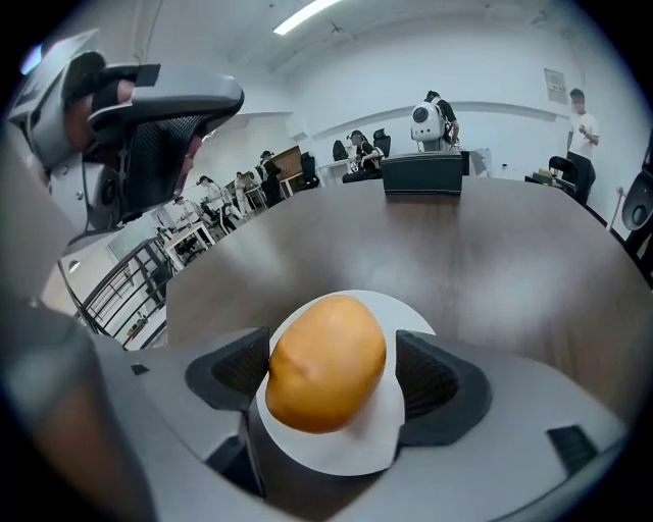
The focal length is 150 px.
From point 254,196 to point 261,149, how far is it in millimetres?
1672

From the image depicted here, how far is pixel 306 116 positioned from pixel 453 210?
177.12 inches

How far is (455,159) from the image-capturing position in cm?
27.4

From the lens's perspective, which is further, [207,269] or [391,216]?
[207,269]

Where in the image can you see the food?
(328, 362)

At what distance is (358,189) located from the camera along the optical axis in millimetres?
593

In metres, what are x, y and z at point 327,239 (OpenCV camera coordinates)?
(0.001, -0.036, 0.331)

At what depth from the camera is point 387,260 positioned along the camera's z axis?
8.70 inches

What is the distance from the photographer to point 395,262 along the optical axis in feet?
0.69

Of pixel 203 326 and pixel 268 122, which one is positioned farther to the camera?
pixel 268 122

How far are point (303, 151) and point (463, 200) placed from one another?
4.55 m

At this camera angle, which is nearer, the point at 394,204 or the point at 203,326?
the point at 203,326

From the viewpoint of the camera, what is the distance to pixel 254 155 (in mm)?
4730

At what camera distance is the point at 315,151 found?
366.2 cm

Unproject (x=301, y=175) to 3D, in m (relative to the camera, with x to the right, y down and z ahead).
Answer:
(-0.749, -2.382, 4.297)

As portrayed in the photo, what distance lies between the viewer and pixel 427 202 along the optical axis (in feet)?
1.09

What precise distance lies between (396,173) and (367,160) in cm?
275.8

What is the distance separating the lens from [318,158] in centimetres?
377.3
